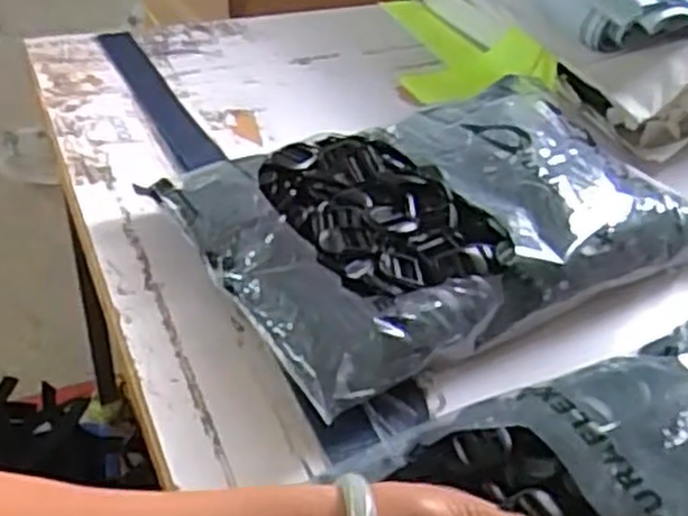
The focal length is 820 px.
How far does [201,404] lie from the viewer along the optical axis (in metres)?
0.524

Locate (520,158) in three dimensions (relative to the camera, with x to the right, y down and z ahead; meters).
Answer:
(0.138, -0.078, 0.644)

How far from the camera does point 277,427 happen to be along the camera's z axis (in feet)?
1.674

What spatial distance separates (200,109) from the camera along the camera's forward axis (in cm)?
82.4

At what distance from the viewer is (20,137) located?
1903mm

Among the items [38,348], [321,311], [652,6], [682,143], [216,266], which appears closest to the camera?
[321,311]

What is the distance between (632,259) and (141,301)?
0.361 metres

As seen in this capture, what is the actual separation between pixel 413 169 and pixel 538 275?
5.33 inches

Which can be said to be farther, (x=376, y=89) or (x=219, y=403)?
(x=376, y=89)

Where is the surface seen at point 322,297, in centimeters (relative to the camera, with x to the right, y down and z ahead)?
(-1.4, 2.6, 53.0)

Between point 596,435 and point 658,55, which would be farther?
point 658,55

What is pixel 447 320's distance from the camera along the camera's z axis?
1.737 ft

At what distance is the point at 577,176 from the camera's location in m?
0.647

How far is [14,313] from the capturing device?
5.494 ft

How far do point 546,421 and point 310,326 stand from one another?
6.07 inches

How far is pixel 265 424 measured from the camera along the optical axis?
1.684 ft

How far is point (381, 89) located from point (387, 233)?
348 mm

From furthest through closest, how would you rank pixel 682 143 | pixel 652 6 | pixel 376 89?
pixel 376 89
pixel 682 143
pixel 652 6

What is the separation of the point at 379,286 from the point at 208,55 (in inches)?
19.49

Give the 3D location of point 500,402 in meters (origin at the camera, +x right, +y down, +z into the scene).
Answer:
(0.093, 0.086, 0.491)

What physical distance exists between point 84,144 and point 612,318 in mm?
482

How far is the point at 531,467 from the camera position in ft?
1.489

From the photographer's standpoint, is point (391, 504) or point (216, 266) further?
point (216, 266)
